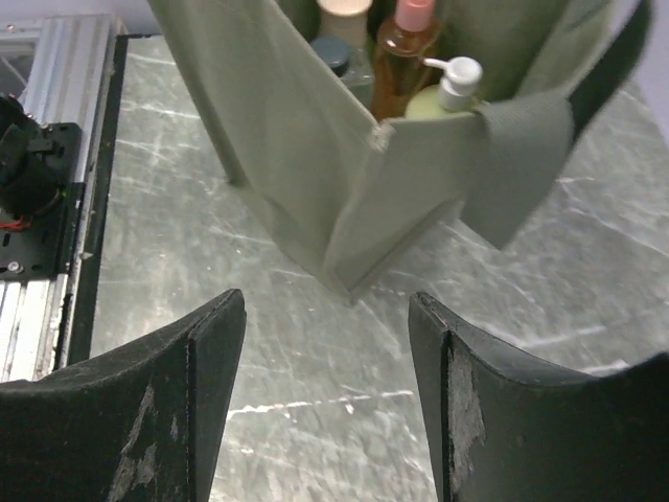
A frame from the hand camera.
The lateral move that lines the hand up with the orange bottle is 5.9 centimetres right.
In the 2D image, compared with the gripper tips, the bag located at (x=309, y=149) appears higher.
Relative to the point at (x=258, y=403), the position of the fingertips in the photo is higher.
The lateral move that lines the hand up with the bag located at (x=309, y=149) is 1.8 centimetres left.
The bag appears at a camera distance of 26.0 centimetres.
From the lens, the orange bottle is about 35.6 centimetres away.
